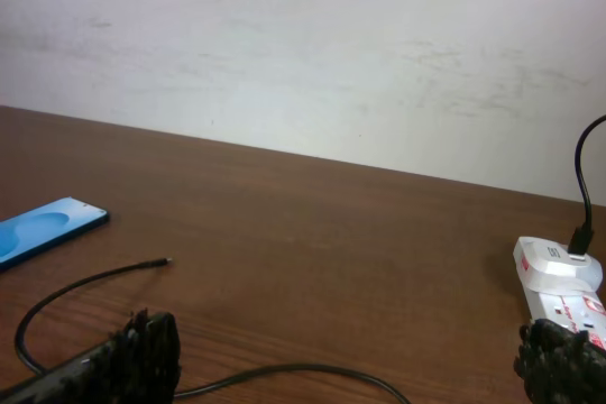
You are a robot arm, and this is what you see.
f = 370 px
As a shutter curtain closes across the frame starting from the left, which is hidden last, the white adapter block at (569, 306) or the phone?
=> the white adapter block
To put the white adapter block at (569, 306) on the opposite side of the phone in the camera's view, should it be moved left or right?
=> left
